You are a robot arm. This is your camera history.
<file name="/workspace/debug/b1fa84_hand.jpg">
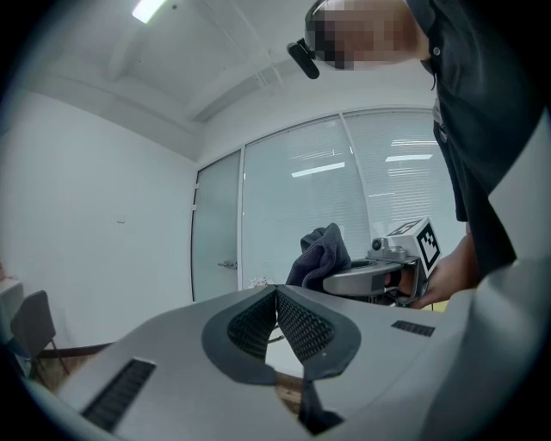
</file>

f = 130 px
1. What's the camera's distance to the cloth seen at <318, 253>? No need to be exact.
12 cm
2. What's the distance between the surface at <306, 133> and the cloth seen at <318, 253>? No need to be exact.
133 cm
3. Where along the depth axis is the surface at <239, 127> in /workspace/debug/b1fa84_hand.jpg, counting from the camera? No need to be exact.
153 cm
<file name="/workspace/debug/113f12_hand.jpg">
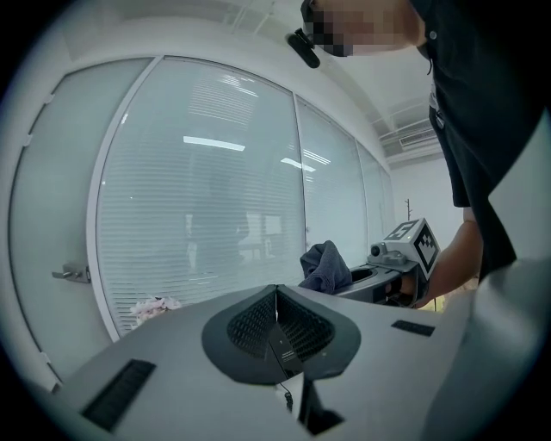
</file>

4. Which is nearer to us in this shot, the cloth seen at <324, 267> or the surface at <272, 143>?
the cloth seen at <324, 267>
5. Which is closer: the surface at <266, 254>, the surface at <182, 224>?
the surface at <182, 224>
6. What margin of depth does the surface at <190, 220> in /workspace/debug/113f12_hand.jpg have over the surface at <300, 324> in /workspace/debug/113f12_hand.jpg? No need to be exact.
43 cm
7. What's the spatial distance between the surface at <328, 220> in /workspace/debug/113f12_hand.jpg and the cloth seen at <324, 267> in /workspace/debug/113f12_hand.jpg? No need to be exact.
90 cm
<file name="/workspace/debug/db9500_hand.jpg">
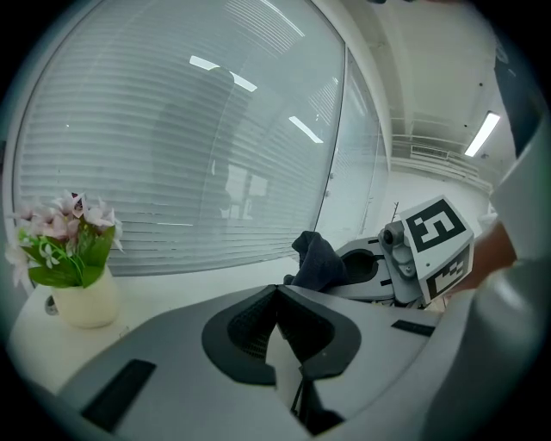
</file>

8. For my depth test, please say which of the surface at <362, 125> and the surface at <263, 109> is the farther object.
the surface at <362, 125>
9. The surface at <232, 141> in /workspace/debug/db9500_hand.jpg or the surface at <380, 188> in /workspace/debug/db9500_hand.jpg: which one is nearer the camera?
the surface at <232, 141> in /workspace/debug/db9500_hand.jpg
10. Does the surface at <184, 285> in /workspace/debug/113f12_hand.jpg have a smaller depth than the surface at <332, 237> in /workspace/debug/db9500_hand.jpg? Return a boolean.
true
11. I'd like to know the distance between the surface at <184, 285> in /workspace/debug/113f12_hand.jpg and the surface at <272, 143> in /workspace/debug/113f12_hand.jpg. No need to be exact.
90 cm
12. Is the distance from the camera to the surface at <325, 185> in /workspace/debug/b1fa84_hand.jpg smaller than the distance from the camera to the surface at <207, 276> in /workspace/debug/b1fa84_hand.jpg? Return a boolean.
true
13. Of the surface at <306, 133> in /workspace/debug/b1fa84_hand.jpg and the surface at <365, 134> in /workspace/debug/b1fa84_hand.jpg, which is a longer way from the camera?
the surface at <306, 133> in /workspace/debug/b1fa84_hand.jpg
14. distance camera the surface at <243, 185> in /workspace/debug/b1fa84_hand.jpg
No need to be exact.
133 cm
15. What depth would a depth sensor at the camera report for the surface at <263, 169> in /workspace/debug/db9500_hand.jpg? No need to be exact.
40 cm
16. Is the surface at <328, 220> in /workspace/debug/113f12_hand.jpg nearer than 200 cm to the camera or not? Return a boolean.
true
